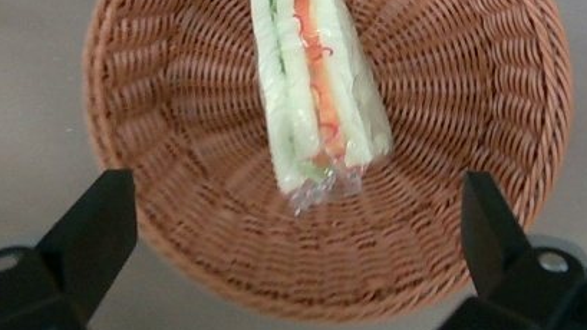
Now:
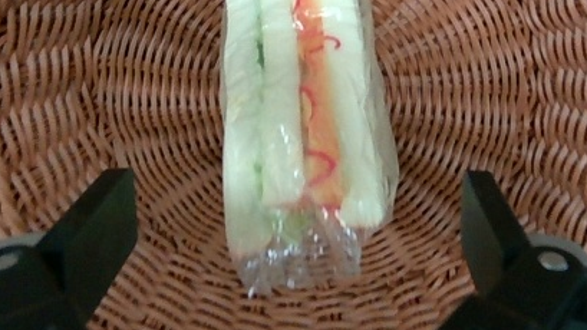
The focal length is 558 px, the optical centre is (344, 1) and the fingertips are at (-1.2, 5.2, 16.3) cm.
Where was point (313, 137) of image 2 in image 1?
[322, 115]
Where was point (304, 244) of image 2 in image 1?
[324, 179]
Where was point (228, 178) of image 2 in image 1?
[273, 146]
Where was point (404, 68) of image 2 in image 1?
[389, 57]
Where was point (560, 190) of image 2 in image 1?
[516, 126]
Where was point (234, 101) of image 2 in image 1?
[270, 98]
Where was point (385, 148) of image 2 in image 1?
[372, 115]
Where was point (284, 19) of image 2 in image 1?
[294, 40]
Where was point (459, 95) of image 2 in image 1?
[434, 70]
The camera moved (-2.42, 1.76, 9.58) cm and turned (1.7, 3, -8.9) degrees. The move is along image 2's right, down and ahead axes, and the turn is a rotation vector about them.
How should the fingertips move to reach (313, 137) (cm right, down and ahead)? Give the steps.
Match in image 1: (322, 115)
Lens distortion: small
With the camera's turn undone = (322, 115) rotated by (-1.7, -3, 8.9) degrees = (274, 126)
Disparity in x = 274 - 313 = -39 px
Pixels from centre = 274 - 344 = -70 px
Depth = (focal length * move right - pixels from centre * move ahead) / disparity = (558 * (-2.42) - (-70) * 9.58) / (-39) = (-1350.36 - (-670.6)) / (-39) = -679.76 / (-39) = 17.4 cm
Right of the camera = (x - centre x) * depth / focal length = (313 - 344) * 17.4 / 558 = -1.0 cm
Down from the camera = (y - centre y) * depth / focal length = (137 - 1) * 17.4 / 558 = 4.2 cm
Offset = (right, down, depth) - fingertips = (-1.0, 4.2, 17.4) - (-1.2, 5.2, 16.3) = (0.2, -1.0, 1.1) cm
Would the fingertips close on that exact spot? maybe
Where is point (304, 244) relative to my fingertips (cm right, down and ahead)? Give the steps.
Match in image 1: (324, 179)
Lens distortion: small
With the camera's turn undone = (324, 179) rotated by (-1.7, -3, 8.9) degrees = (265, 191)
Disparity in y = 191 - 244 = -53 px
Pixels from centre = 191 - 1 = 190 px
Depth = (focal length * move down - pixels from centre * move ahead) / disparity = (558 * 1.76 - 190 * 9.58) / (-53) = (982.08 - 1820.2) / (-53) = -838.12 / (-53) = 15.8 cm
Right of the camera = (x - centre x) * depth / focal length = (304 - 344) * 15.8 / 558 = -1.1 cm
Down from the camera = (y - centre y) * depth / focal length = (244 - 1) * 15.8 / 558 = 6.9 cm
Offset = (right, down, depth) - fingertips = (-1.1, 6.9, 15.8) - (-1.2, 5.2, 16.3) = (0.1, 1.7, -0.5) cm
Would the fingertips close on that exact spot? maybe
